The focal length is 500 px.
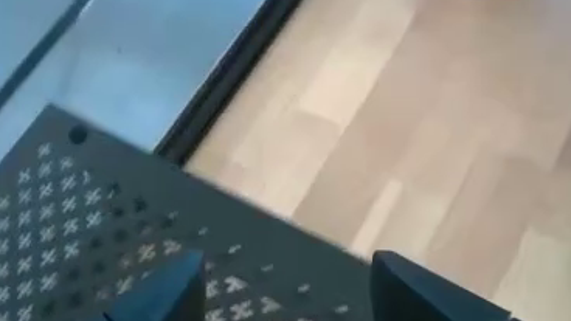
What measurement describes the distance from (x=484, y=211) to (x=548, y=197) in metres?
0.04

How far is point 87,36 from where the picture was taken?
5.685ft

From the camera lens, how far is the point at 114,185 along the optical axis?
0.723 ft

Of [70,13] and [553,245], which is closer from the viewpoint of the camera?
[553,245]

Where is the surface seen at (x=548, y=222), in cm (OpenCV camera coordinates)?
(17.1, 4.1, 34.2)

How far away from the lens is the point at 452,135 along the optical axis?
38.3 cm

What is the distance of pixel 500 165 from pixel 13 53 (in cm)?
182.1

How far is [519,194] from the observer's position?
0.35m

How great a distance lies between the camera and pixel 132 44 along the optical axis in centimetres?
168.2

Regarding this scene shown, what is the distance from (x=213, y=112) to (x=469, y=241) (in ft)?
0.71

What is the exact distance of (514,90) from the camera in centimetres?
39.4

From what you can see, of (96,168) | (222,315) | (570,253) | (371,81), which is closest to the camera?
(222,315)

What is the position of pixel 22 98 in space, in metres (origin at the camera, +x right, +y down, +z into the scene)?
(-0.895, -0.211, 1.640)

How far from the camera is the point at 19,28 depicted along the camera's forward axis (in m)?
1.80

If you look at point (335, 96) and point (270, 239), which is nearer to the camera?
point (270, 239)

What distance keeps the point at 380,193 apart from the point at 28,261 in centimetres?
24.2

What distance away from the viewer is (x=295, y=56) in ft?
1.45

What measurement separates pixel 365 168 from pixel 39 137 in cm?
23.0

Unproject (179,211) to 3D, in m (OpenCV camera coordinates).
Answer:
(-0.045, 0.022, 0.209)

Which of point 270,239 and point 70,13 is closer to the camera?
point 270,239

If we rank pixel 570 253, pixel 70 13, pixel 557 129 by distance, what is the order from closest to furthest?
pixel 570 253, pixel 557 129, pixel 70 13

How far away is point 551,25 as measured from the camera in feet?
1.37

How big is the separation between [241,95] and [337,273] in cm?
26.7
